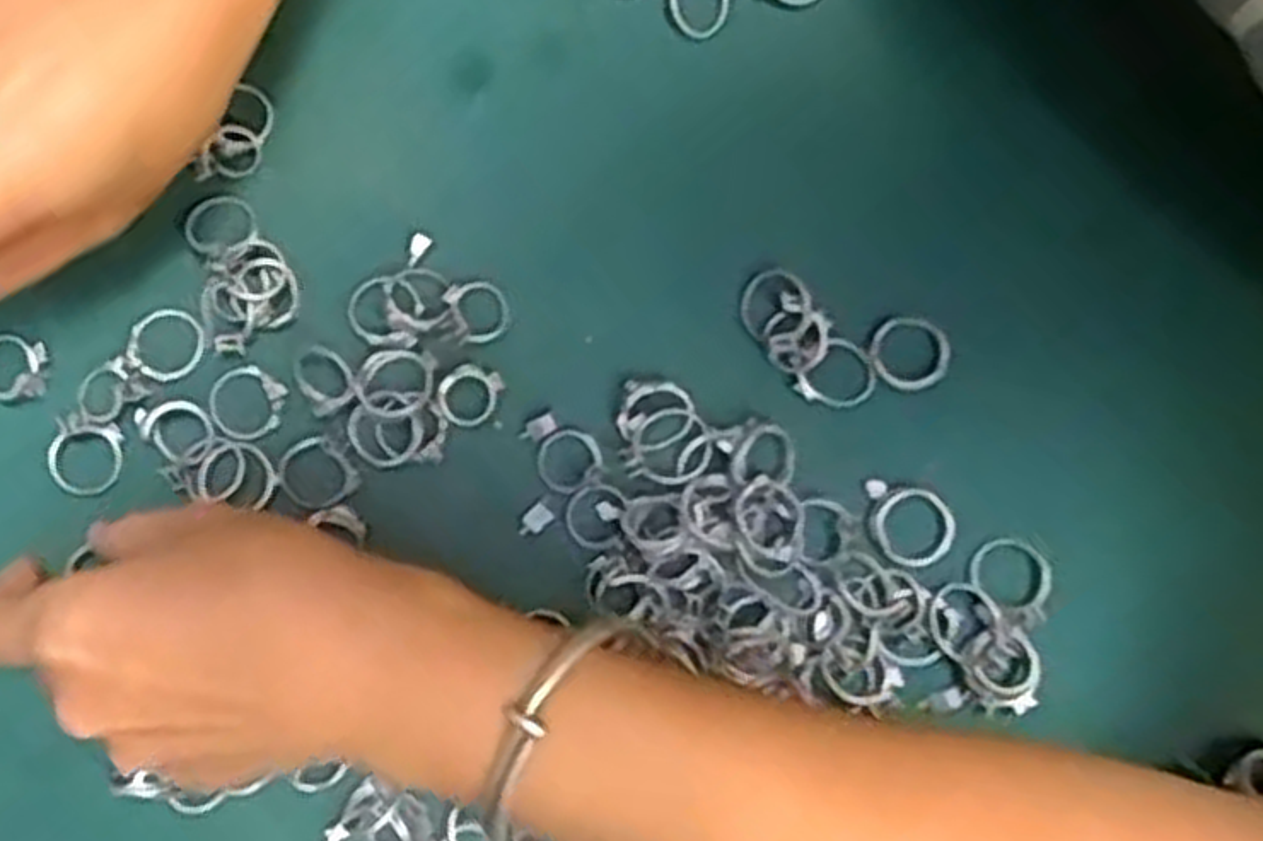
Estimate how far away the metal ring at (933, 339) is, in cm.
35.2
